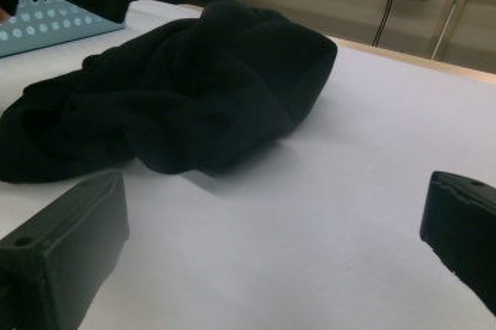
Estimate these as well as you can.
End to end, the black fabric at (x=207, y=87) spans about 24 cm.
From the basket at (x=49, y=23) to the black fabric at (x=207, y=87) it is 29 cm.
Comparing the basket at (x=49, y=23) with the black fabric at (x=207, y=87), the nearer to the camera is the black fabric.
